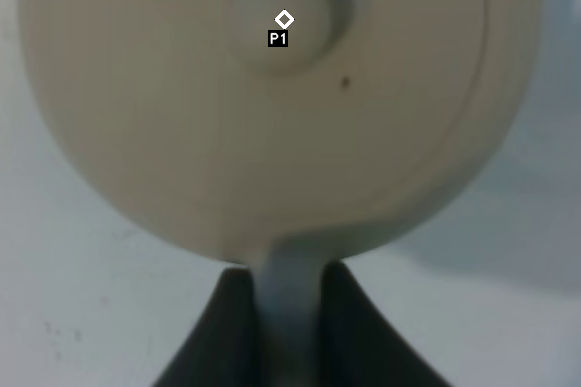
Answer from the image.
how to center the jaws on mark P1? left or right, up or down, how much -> The end effector points straight at mark P1 after shifting 0.2 centimeters right and 4.7 centimeters up.
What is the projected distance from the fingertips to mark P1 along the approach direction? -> Along where the gripper points, the separation between its tips and mark P1 is 2.1 centimeters.
